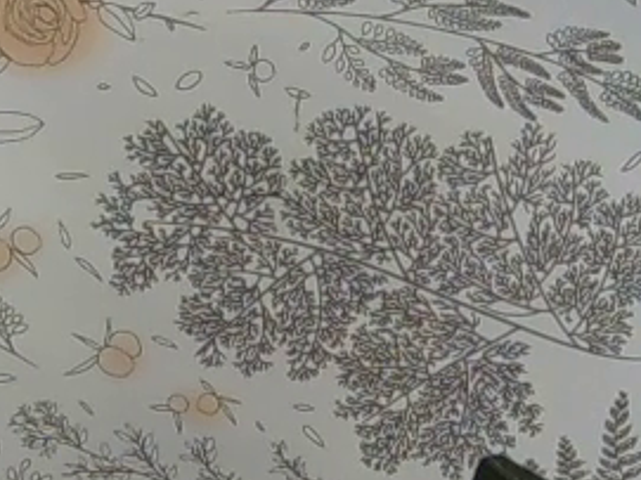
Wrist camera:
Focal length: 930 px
Input: How far away does the spot at (67, 398) sit from the point where this was shot, in millimeters? Return JSON.
Output: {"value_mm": 272}
Input: How far does the camera sit from the spot at (109, 358), in millimeters? Return JSON.
Output: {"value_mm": 269}
Input: Quick one: depth of the spot at (632, 469), in millimeters? Return JSON.
Output: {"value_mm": 284}
Input: Tell me the distance between the camera and the spot at (43, 79). Answer in millimeters. Return JSON.
Output: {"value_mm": 252}
Input: Estimate the distance between the camera and the spot at (50, 199). Answer in millimeters. Return JSON.
Output: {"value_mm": 259}
Input: i need the depth for the spot at (325, 185)
Answer in millimeters. Return JSON.
Output: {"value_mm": 262}
